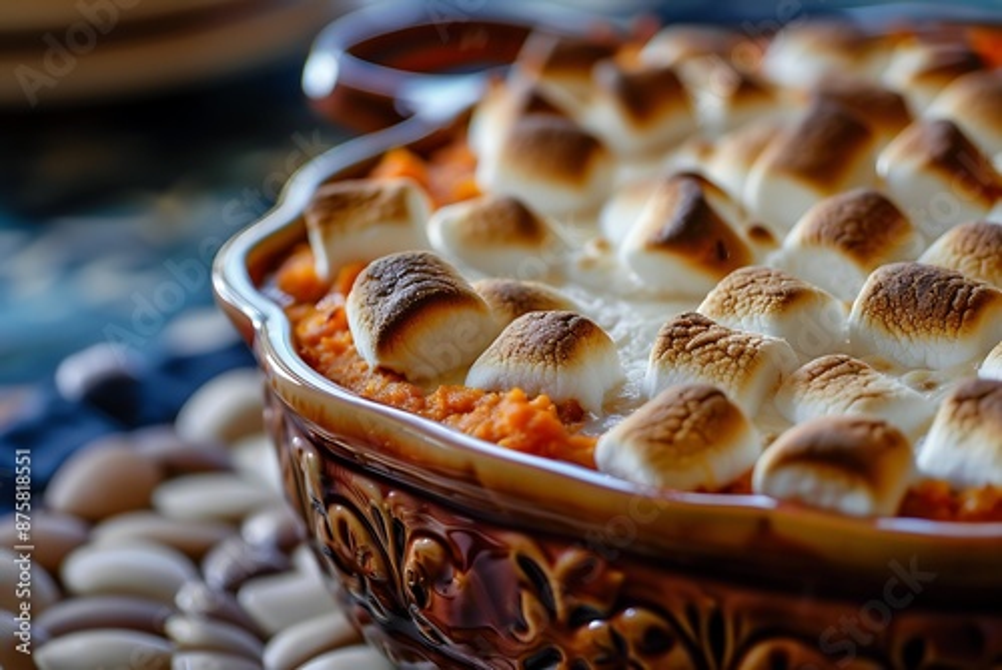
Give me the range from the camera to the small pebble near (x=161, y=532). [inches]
~17.5 in

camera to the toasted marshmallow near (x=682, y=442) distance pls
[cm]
~32.1 cm

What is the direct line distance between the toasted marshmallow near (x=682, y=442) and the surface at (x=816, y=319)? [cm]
~5.3 cm

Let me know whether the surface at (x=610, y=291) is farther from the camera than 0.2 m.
yes

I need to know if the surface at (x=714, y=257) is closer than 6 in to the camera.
no

